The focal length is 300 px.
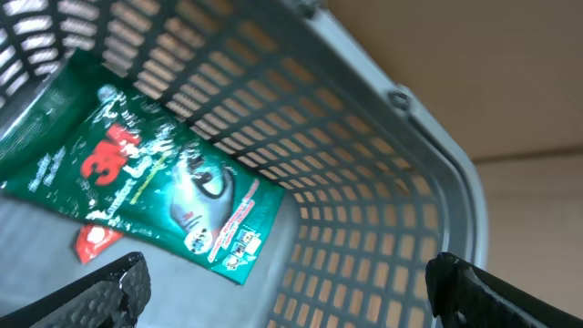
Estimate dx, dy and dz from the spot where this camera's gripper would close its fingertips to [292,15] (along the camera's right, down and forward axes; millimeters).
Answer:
(1, -126, 85)

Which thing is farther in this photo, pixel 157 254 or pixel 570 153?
pixel 570 153

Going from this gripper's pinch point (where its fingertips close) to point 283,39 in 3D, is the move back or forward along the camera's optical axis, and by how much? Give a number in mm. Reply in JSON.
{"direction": "forward", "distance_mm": 104}

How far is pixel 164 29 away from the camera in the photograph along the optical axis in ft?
0.75

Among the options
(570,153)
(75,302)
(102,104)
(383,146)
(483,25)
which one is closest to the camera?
(75,302)

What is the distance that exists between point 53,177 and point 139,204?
3.13 inches

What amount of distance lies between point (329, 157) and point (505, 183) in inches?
16.79

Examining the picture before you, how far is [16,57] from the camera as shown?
9.68 inches

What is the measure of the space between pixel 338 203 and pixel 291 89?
19.6 cm

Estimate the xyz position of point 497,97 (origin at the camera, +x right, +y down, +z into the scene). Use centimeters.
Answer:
(28.9, -9.4, 41.2)

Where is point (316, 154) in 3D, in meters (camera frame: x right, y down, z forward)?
(0.026, -0.011, 0.319)

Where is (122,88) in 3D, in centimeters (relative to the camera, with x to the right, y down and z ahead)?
(-17.9, -8.0, 31.0)

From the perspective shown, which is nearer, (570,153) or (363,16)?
(363,16)

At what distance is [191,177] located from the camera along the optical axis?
348 millimetres

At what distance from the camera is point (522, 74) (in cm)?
37.3

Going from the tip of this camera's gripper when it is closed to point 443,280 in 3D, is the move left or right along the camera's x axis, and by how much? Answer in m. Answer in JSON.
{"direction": "right", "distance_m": 0.048}

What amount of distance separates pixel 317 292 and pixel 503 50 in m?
0.37

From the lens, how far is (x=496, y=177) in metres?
0.55

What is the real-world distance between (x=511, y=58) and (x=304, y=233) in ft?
1.15

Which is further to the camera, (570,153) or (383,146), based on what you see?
(570,153)

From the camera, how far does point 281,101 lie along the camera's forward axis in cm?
25.9

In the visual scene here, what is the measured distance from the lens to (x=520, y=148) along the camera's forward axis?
0.48 meters

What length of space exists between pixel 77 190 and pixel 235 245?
0.18 metres

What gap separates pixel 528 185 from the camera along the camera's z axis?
0.52 meters

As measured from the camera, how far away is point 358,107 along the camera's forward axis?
0.764 feet

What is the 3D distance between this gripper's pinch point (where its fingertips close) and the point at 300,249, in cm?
34.2

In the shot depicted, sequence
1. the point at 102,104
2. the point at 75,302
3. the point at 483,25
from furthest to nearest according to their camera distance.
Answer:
the point at 483,25
the point at 102,104
the point at 75,302
